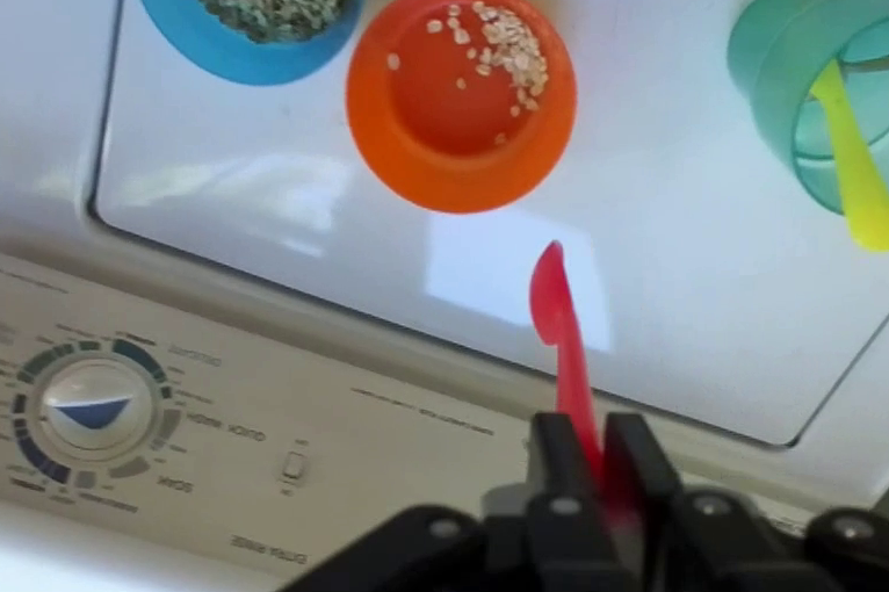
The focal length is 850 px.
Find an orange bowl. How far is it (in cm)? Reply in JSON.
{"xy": [460, 192], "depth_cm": 48.1}
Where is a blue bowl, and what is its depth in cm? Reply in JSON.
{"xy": [248, 64], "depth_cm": 45.4}
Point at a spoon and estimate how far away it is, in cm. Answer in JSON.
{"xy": [573, 361], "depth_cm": 18.6}
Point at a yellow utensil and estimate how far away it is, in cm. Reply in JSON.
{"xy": [864, 199], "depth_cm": 35.7}
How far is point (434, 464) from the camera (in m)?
0.546
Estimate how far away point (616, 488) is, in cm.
15.6
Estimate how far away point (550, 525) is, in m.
0.123
